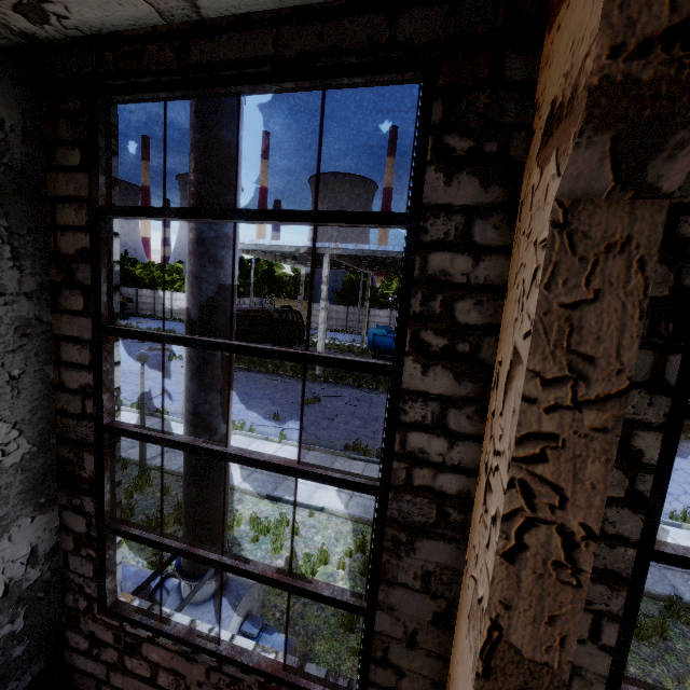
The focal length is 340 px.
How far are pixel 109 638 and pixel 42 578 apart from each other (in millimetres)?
946

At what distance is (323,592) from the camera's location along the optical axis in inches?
116

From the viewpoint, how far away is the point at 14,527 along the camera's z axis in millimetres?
3254

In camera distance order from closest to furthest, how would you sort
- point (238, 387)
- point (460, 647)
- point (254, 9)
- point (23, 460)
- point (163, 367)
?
point (254, 9)
point (460, 647)
point (23, 460)
point (238, 387)
point (163, 367)

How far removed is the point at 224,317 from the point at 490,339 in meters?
3.05

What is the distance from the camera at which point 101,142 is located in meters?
3.02

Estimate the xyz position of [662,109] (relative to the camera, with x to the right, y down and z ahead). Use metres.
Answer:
(1.05, -0.78, 1.14)

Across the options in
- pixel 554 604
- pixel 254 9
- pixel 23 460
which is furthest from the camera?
pixel 23 460

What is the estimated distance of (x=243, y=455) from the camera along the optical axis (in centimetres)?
297

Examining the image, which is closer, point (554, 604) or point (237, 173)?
point (554, 604)

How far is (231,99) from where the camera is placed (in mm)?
3793

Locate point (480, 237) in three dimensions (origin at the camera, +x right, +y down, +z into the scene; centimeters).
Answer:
(88, -70, 225)

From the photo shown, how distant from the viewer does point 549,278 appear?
57.7 inches

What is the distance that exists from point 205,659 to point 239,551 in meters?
3.99

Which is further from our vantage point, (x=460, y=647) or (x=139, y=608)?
(x=139, y=608)

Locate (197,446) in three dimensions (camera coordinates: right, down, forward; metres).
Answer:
(-1.32, 0.91, 3.09)

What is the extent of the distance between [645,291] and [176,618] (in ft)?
16.2

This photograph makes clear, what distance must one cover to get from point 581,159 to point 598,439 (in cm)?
114

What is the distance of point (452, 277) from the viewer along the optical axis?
232 centimetres

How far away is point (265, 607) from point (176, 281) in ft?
159

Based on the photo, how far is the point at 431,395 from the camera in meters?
2.45

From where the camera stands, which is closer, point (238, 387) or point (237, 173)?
point (237, 173)

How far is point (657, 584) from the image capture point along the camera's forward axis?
7.12 metres
